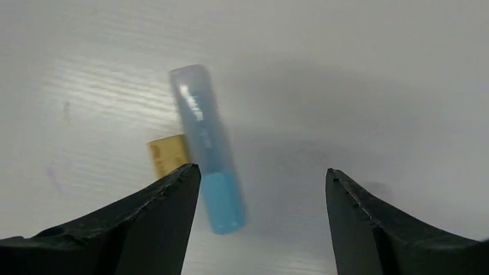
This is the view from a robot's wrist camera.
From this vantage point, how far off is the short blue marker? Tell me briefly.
The estimated depth of the short blue marker from the camera is 8.9 inches.
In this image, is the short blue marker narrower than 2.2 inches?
yes
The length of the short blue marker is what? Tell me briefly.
Measured along its longest side, the short blue marker is about 4.6 inches.
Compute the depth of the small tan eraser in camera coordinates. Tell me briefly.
The camera is separated from the small tan eraser by 8.8 inches.
